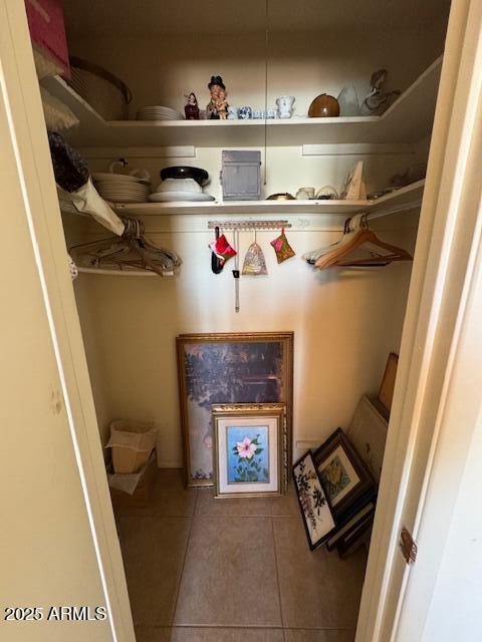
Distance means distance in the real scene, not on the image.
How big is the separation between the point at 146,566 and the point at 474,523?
1.43m

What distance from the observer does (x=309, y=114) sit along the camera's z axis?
3.87 ft

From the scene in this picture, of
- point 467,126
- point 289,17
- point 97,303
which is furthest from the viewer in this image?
point 97,303

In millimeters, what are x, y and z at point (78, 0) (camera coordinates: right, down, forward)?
(-621, -1229, 1104)

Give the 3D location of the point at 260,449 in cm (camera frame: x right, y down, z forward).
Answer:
(11, 75, 167)

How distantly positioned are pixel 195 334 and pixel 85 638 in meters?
1.16

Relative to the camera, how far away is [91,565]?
2.18ft

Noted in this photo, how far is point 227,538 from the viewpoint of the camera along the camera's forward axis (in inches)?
57.2

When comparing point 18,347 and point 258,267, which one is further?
point 258,267

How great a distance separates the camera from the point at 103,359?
5.38ft

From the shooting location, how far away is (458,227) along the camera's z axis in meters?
0.44

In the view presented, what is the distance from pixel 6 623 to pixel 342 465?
1407 mm

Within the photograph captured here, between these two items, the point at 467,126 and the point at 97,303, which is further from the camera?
the point at 97,303

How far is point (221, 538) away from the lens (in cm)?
146

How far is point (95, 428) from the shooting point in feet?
2.24

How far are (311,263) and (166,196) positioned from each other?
74cm

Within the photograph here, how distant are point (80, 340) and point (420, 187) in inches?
40.2

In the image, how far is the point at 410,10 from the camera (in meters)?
1.17

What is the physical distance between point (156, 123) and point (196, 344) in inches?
40.5

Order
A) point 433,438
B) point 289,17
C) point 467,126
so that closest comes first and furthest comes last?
point 467,126, point 433,438, point 289,17

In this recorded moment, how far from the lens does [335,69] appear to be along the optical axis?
4.20 ft

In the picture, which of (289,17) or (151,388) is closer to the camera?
(289,17)

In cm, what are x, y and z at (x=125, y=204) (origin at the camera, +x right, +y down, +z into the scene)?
(-49, -49, 121)
